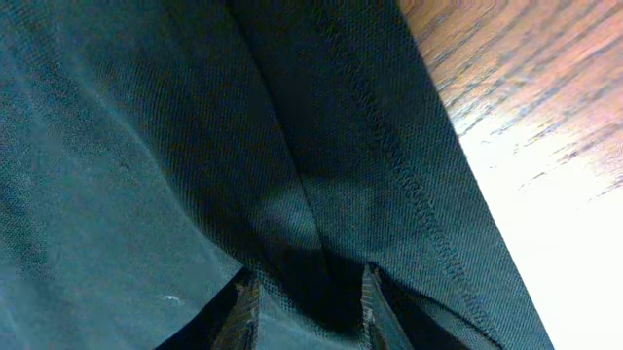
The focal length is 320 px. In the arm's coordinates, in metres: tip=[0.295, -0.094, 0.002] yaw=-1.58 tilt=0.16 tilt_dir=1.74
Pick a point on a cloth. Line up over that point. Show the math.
Cloth: at (147, 146)
Going straight down, the gripper lands at: (315, 255)
Error right in the picture ≈ -0.054 m
Error up in the picture ≈ 0.037 m
Picture right, in the arm's axes = (cos(yaw), sin(yaw)) = (cos(-1.58), sin(-1.58)) = (-0.009, -1.000)
Picture up, in the arm's axes = (-sin(yaw), cos(yaw)) = (1.000, -0.009)
Move = error right × picture right + error up × picture up = -0.054 × (-0.009, -1.000) + 0.037 × (1.000, -0.009) = (0.037, 0.054) m
New position = tip + move = (0.295, -0.094) + (0.037, 0.054) = (0.332, -0.040) m
Length of the move = √(0.037² + 0.054²) = 0.065 m
Lined up to begin with (within 0.02 m)? 0.065 ≥ 0.02, so no
